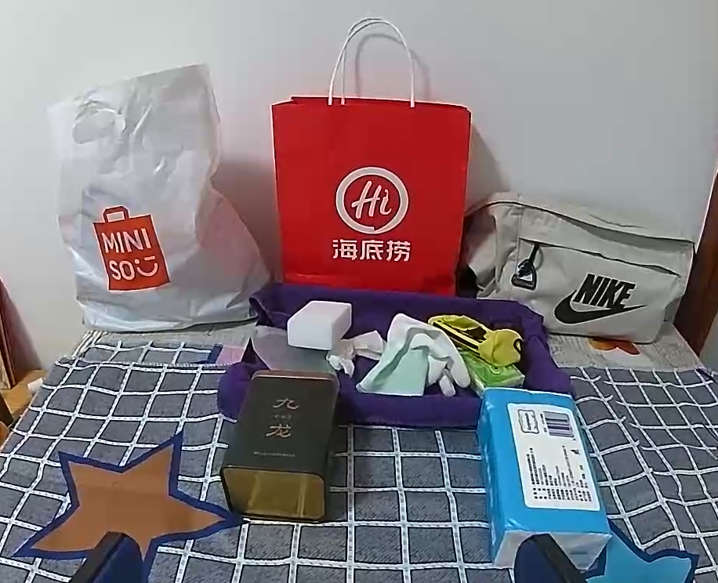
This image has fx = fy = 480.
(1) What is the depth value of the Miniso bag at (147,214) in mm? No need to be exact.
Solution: The range from the camera to the Miniso bag at (147,214) is 486 mm.
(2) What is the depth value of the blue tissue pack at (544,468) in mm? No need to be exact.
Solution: The range from the camera to the blue tissue pack at (544,468) is 338 mm.
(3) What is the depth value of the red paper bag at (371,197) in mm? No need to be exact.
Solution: The range from the camera to the red paper bag at (371,197) is 576 mm.
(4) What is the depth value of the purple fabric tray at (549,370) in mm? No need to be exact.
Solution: The range from the camera to the purple fabric tray at (549,370) is 502 mm.
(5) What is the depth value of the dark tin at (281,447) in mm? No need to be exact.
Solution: The range from the camera to the dark tin at (281,447) is 341 mm.
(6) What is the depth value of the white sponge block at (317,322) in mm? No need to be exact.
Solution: The range from the camera to the white sponge block at (317,322) is 507 mm.
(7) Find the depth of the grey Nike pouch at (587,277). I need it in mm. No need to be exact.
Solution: The grey Nike pouch at (587,277) lies at roughly 592 mm from the camera.
